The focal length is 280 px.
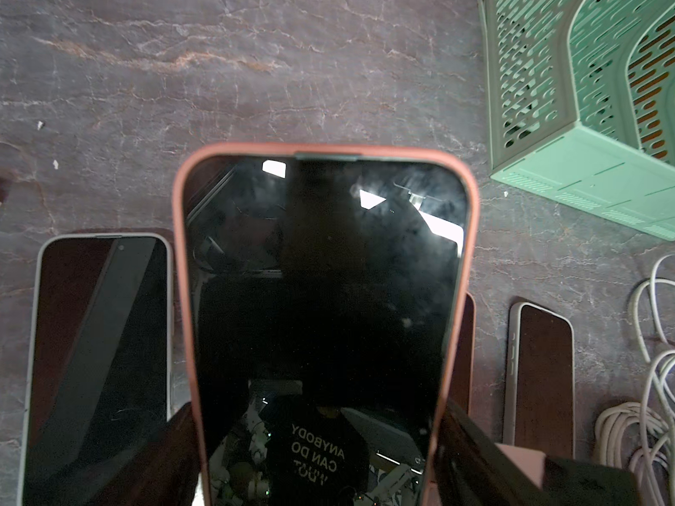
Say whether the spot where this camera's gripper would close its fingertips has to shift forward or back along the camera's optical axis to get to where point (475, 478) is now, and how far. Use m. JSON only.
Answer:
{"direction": "back", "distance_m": 0.024}

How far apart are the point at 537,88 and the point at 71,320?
1.436ft

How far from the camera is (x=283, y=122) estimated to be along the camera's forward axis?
0.255m

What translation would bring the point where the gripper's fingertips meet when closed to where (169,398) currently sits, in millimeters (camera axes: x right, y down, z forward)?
(-100, 37, 79)

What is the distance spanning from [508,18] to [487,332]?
1.144ft

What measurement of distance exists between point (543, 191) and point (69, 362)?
1.526 ft

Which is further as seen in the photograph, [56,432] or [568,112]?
[568,112]

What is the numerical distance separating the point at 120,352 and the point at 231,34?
0.266 metres

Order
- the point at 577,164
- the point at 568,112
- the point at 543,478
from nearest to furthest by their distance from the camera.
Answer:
the point at 543,478 → the point at 568,112 → the point at 577,164

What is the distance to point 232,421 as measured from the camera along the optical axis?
8.7 cm

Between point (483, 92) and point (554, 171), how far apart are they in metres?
0.126

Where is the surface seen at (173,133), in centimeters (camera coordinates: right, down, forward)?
(-13.2, -9.0, 21.7)

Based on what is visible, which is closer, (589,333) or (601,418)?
(601,418)

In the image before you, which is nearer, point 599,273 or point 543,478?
point 543,478

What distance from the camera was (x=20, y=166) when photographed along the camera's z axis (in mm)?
175

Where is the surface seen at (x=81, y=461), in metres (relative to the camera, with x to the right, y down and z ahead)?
(-0.147, 0.111, 0.152)

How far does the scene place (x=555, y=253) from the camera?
350mm

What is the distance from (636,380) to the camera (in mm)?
353

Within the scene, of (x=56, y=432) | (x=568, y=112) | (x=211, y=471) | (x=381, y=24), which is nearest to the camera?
(x=211, y=471)

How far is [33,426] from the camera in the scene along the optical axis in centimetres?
14.8

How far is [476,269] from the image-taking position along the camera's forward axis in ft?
0.990

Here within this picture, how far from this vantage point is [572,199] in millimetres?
364

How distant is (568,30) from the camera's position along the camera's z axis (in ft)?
0.922

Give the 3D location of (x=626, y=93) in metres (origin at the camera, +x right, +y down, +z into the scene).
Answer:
(0.284, -0.147, 0.301)

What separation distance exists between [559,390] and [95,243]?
414mm

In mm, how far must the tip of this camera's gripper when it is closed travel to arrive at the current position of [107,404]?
152

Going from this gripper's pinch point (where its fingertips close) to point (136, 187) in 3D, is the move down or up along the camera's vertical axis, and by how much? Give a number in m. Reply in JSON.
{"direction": "up", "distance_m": 0.095}
